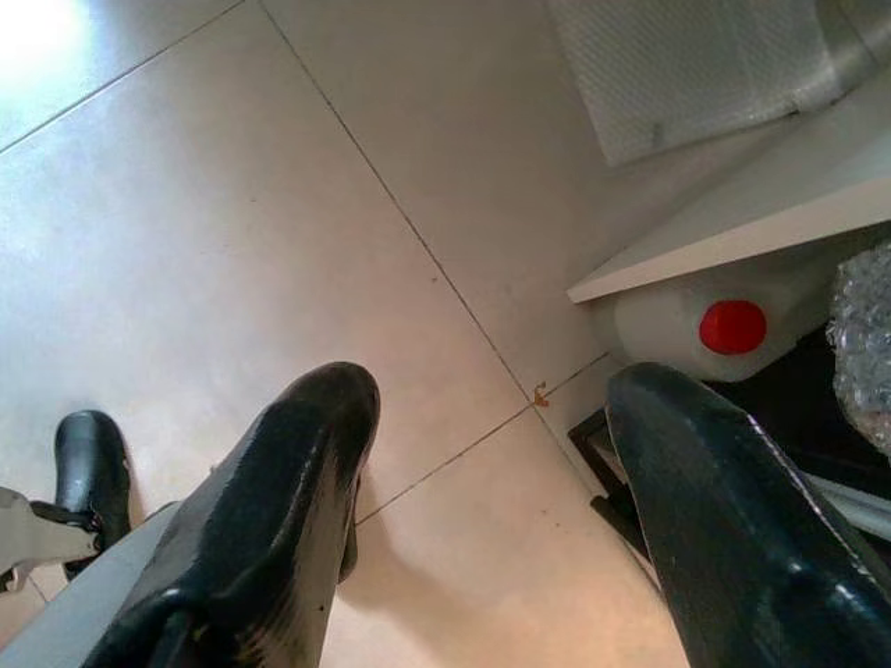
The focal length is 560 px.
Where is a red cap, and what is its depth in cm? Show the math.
Location: (732, 326)
Edges: (699, 327), (766, 327)
Span in pixels = 766 - 699 = 67 px
True span ≈ 5.5 cm
Depth = focal length * true span / span in pixels = 560 * 5.5 / 67 = 46.0 cm
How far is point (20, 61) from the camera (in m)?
0.637
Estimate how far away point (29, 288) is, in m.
0.637
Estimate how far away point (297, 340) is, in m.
0.660
